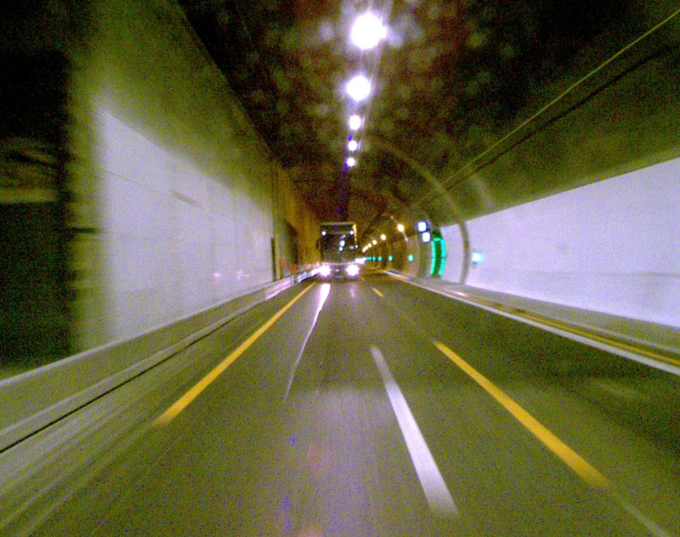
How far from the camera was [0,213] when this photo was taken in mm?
9240

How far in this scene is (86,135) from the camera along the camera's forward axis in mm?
8893

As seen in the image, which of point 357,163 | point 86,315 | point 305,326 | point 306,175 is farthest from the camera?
point 306,175

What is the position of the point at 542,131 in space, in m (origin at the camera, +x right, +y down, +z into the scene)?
(4.90, -3.34, 14.08)

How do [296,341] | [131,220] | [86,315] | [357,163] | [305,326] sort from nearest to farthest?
[86,315] → [131,220] → [296,341] → [305,326] → [357,163]

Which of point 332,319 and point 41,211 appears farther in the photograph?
point 332,319

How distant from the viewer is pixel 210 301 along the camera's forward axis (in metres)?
16.2

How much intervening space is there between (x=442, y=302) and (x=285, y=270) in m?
19.0

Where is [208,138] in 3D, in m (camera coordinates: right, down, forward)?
(-4.01, -3.88, 17.14)

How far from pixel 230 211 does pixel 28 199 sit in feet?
35.4

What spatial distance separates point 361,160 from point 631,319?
22.9m

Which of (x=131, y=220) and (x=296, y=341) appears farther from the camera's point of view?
(x=296, y=341)

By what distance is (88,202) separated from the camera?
29.3 ft

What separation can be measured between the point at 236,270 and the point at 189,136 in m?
6.52

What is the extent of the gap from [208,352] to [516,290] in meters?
12.3

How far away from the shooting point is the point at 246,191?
23858mm

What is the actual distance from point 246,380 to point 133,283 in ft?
11.7

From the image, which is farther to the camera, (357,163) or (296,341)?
(357,163)

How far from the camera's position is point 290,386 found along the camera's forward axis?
7480mm

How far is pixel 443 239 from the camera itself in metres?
34.0

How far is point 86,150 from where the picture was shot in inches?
351

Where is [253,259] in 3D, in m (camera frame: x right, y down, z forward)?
(-3.78, -0.39, 24.41)

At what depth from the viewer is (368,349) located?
416 inches
